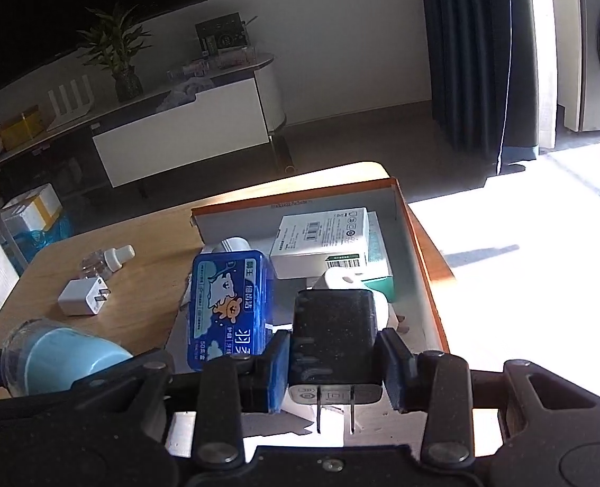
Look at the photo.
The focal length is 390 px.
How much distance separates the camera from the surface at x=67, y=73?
about 139.1 centimetres
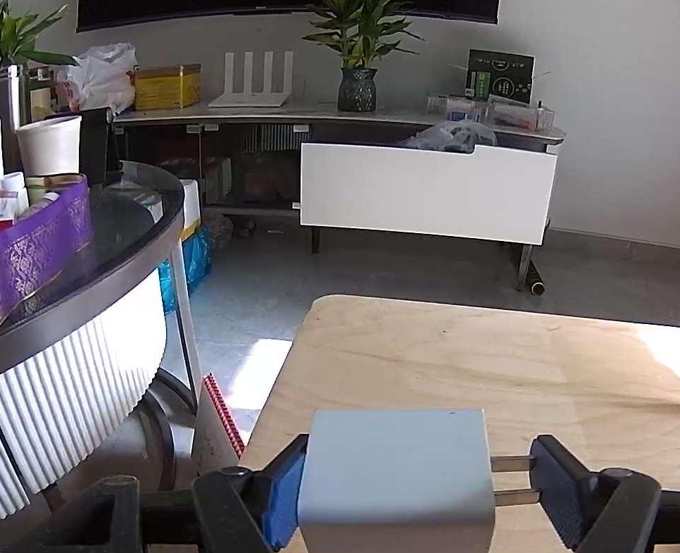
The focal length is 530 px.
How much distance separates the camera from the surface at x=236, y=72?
about 152.1 centimetres
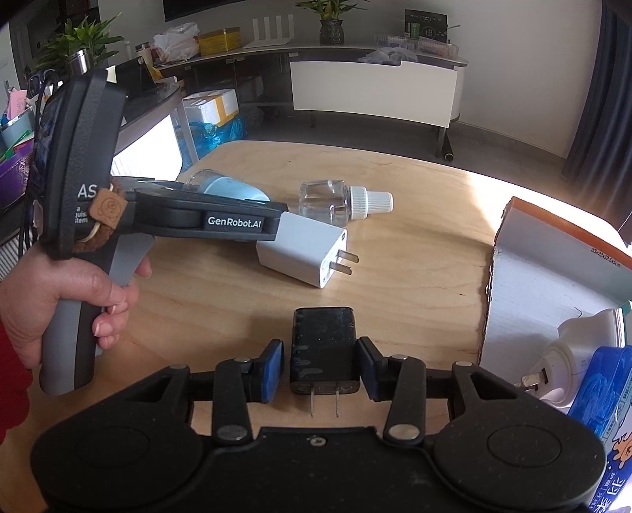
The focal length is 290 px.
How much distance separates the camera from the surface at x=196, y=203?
about 13.4 centimetres
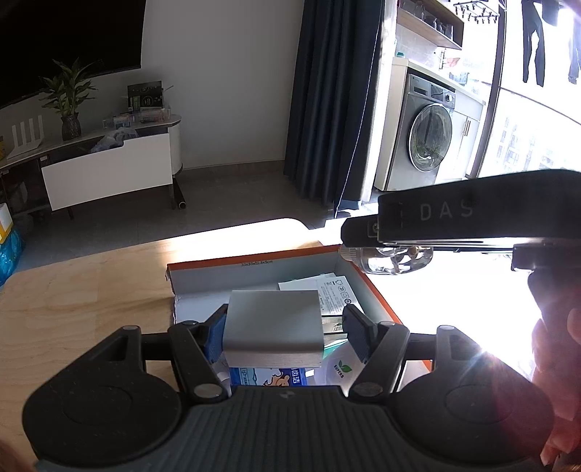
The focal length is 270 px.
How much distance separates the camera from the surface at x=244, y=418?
about 5.1 centimetres
